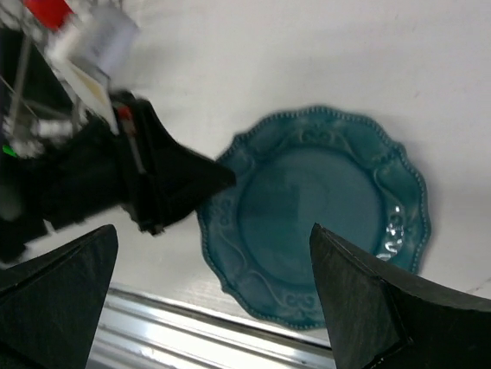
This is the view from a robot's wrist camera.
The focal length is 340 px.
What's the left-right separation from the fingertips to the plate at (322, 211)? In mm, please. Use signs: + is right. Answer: 100
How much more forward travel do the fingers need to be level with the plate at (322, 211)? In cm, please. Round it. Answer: 12
